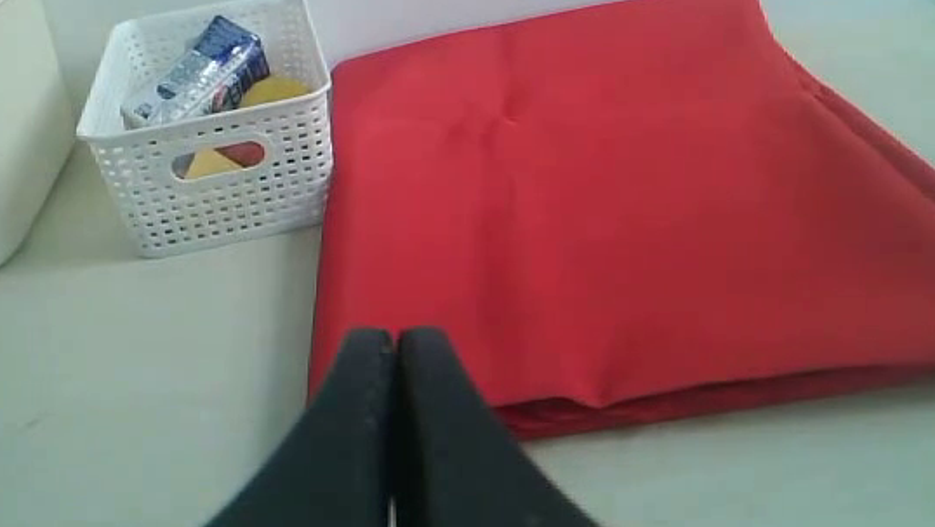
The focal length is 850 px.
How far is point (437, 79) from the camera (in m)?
0.624
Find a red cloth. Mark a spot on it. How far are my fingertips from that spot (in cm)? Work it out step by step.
Where the fingertips would meet: pixel (400, 394), depth ≈ 12.0 cm
Red cloth: pixel (645, 225), depth ≈ 46.1 cm
Forward = object depth − fingertip depth = 46.1 − 12.0 = 34.1 cm
Right of the fingertips ≈ 13.6 cm
Down from the fingertips ≈ 0.4 cm
Distance = √(forward² + right² + down²) = √(34.1² + 13.6² + 0.4²) = 36.7 cm
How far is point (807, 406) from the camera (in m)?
0.355
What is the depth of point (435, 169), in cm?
52.9
